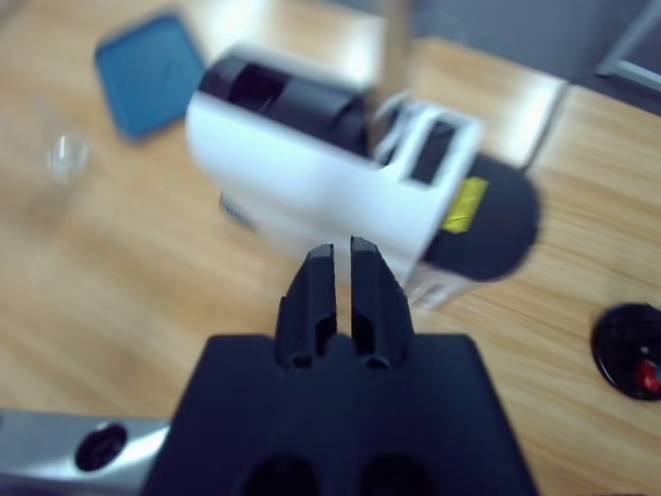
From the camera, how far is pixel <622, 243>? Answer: around 38.4 cm
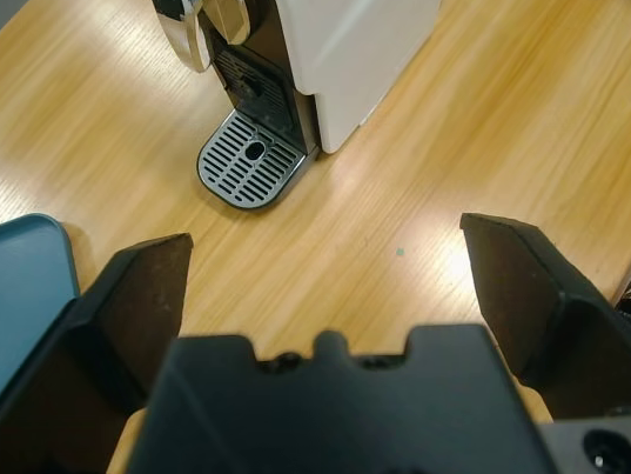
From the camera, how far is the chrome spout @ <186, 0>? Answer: around 17.1 cm
